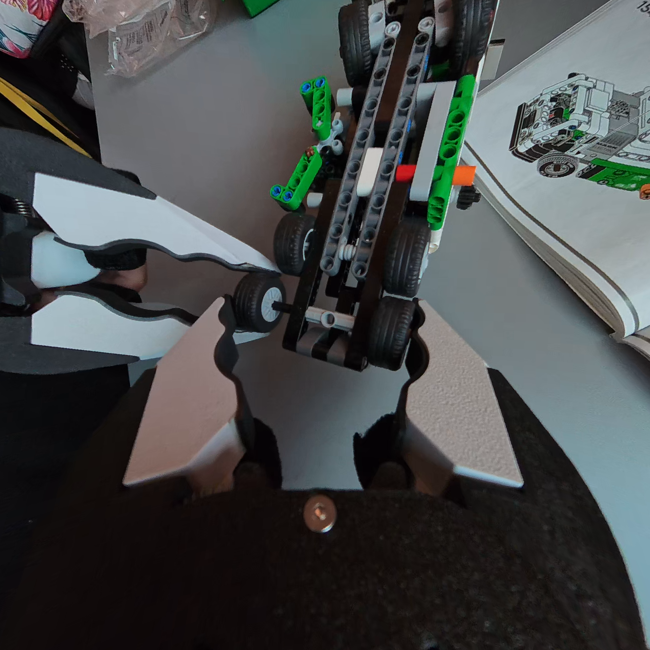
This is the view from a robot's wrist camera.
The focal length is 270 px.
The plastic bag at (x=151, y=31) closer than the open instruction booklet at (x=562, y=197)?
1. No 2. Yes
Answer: 1
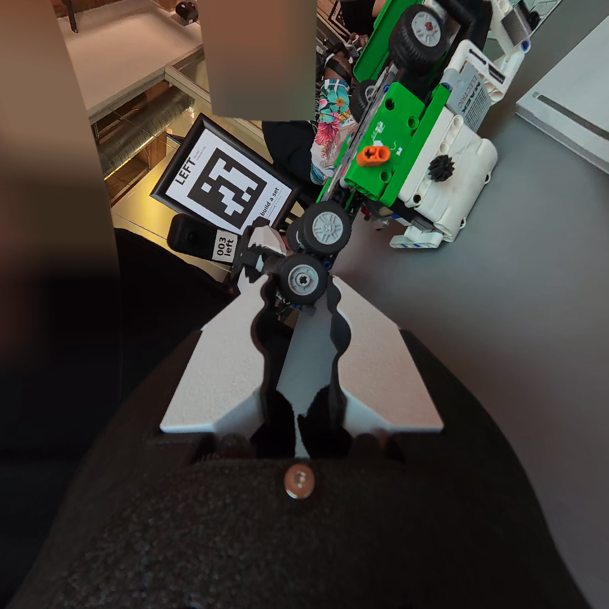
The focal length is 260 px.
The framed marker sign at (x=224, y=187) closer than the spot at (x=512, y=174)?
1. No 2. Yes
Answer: 1
